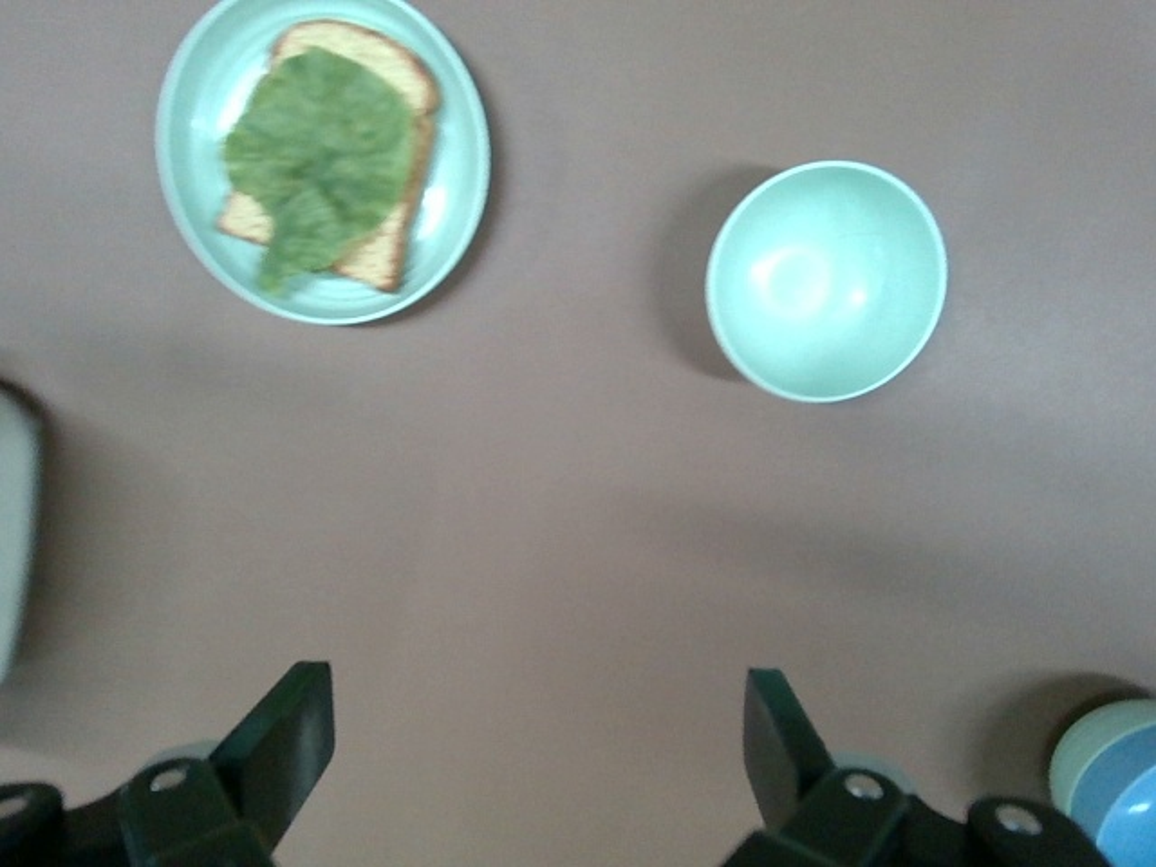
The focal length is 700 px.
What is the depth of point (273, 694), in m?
0.133
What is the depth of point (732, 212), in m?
0.443
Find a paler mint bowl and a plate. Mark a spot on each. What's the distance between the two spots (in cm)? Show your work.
Paler mint bowl: pixel (826, 282), depth: about 44.0 cm
Plate: pixel (179, 125), depth: about 41.8 cm
Gap in the image plane: about 40.7 cm
Depth gap = 44.0 - 41.8 = 2.2 cm
Distance = sqrt(gap in the image plane^2 + depth gap^2) = sqrt(40.7^2 + 2.2^2) = 40.8 cm
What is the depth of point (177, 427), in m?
0.481
